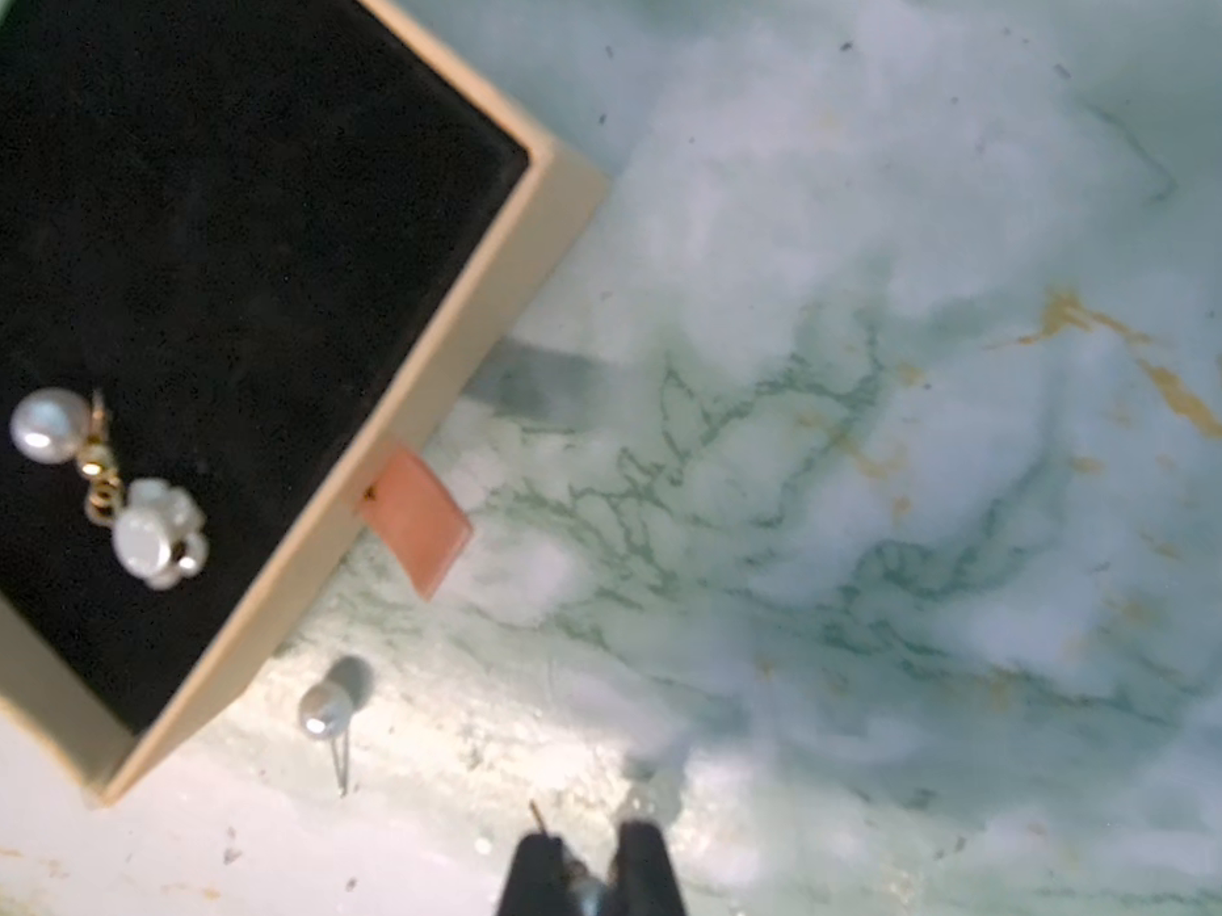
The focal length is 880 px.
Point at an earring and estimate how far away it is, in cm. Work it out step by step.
Pixel: (59, 428)
Endpoints: (33, 392), (196, 574)
Size in pixels = √((196 − 33)² + (574 − 392)²) = 244 px
True size ≈ 2.7 cm
Distance from the camera = focal length × true size / size in pixels = 880 × 2.7 / 244 = 9.7 cm
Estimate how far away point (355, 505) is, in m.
0.100
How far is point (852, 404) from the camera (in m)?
0.113
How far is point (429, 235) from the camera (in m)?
0.088
